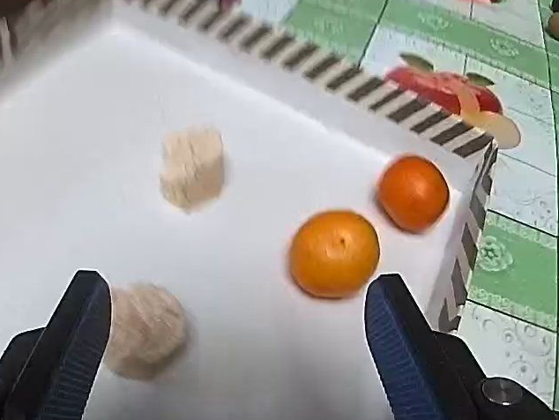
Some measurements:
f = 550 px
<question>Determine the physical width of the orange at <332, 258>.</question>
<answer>3.3 cm</answer>
